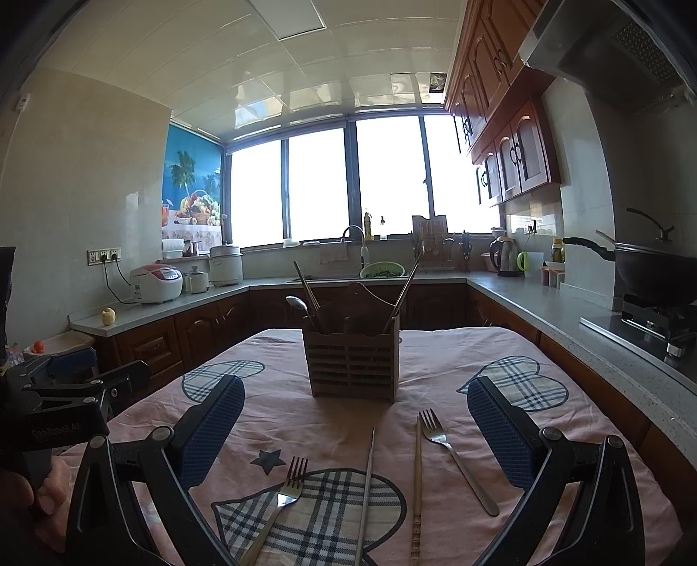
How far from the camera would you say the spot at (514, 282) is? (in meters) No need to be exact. 1.1
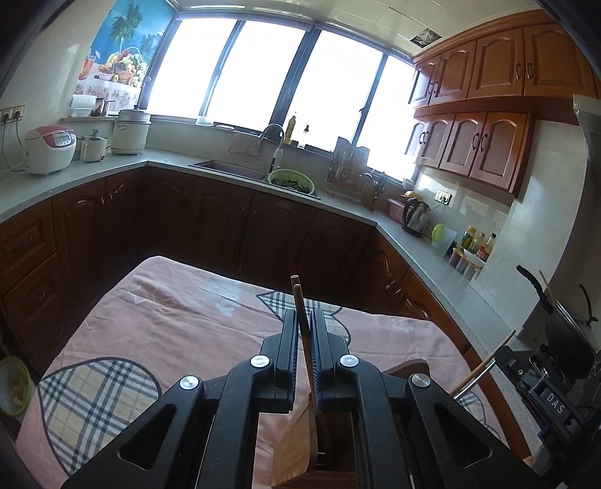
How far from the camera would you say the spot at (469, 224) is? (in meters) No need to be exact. 1.3
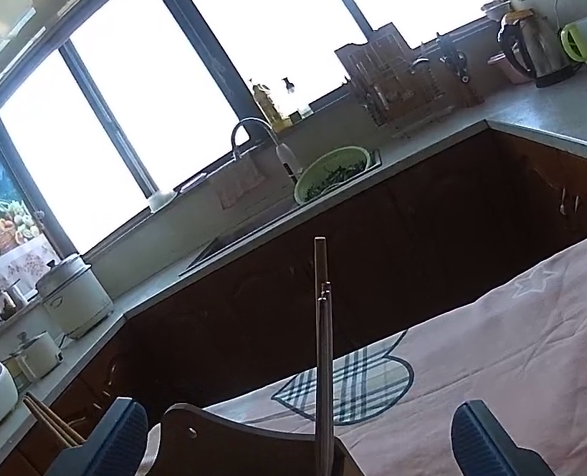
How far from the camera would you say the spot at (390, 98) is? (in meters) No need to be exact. 1.5
